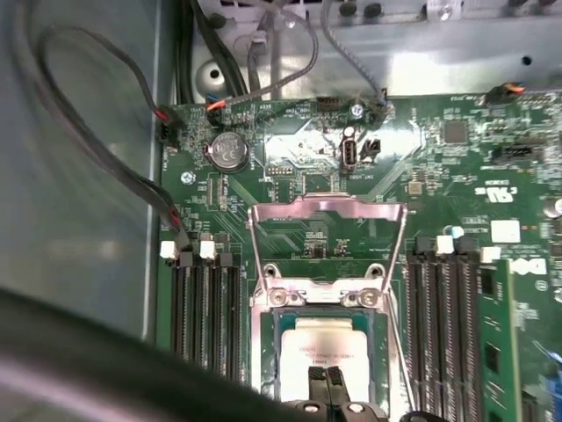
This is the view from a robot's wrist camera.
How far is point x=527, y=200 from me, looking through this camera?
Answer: 0.18 m from the camera.
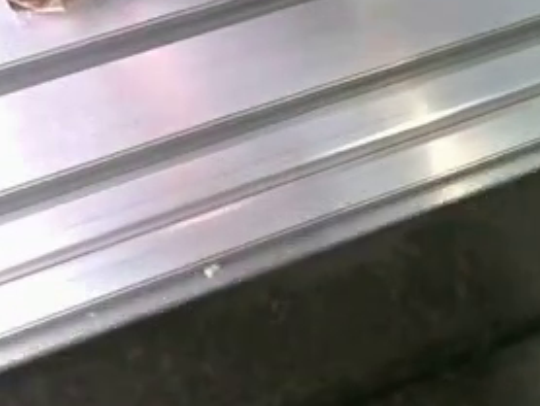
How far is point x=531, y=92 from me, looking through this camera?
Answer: 0.24 m from the camera.
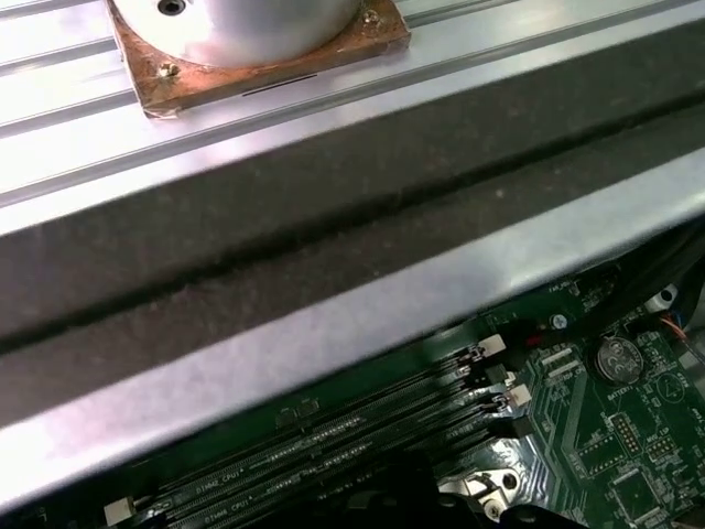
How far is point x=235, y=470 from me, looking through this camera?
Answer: 0.16 m from the camera.
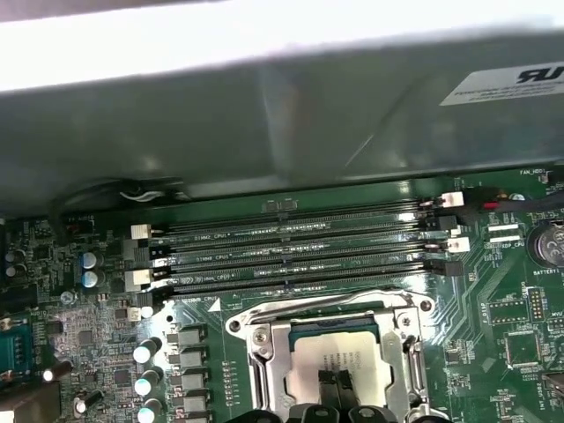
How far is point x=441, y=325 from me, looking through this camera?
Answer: 0.17 m from the camera.
